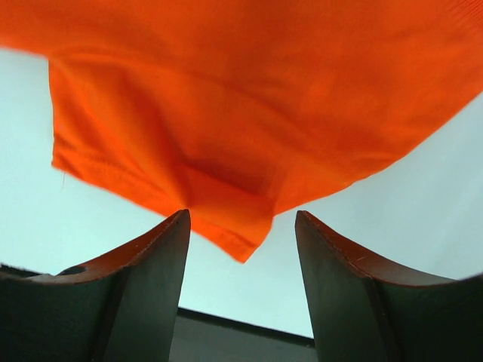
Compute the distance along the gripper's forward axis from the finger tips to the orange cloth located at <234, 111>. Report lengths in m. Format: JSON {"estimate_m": 0.058}
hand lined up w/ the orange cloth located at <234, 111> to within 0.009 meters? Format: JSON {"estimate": false}
